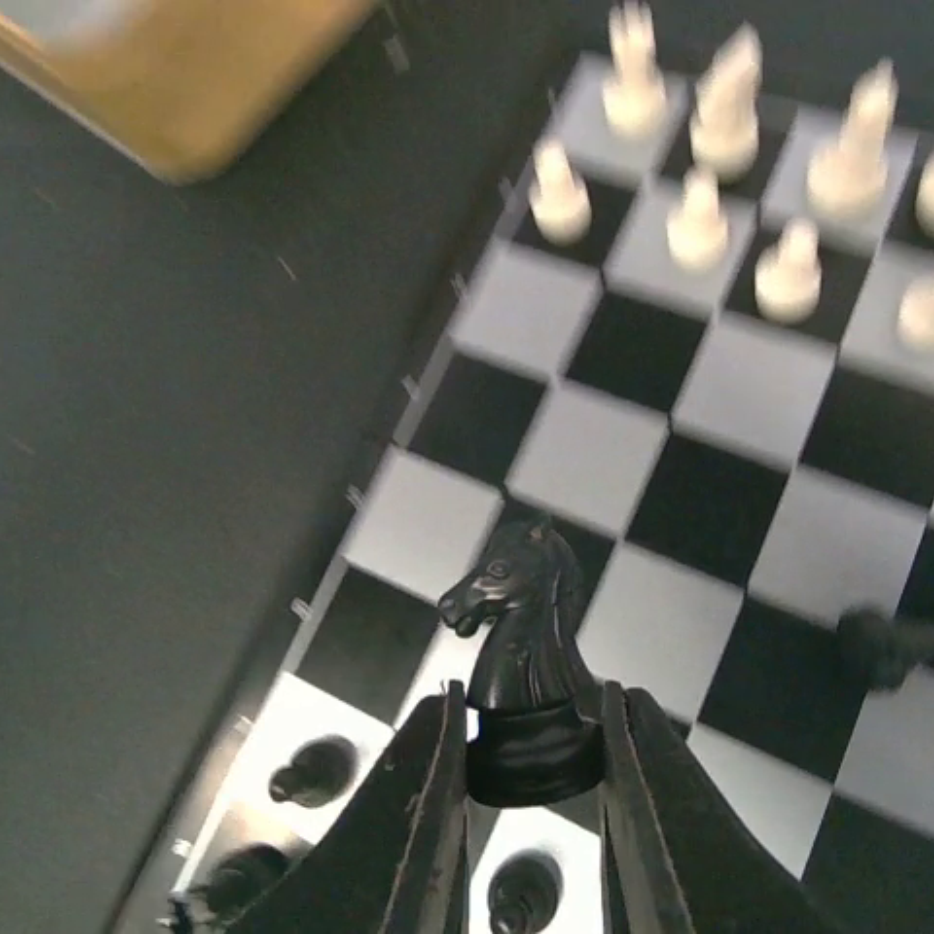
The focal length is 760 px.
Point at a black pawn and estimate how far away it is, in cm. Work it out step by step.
Pixel: (524, 894)
Edge pixels: (489, 893), (559, 893)
Span in pixels = 559 - 489 = 70 px
True span ≈ 1.5 cm
Depth = focal length · true span / span in pixels = 760 · 1.5 / 70 = 16.3 cm
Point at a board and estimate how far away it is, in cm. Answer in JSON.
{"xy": [748, 477], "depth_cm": 18.4}
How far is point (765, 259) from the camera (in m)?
0.197
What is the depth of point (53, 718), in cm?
21.4
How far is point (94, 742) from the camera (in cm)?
21.0
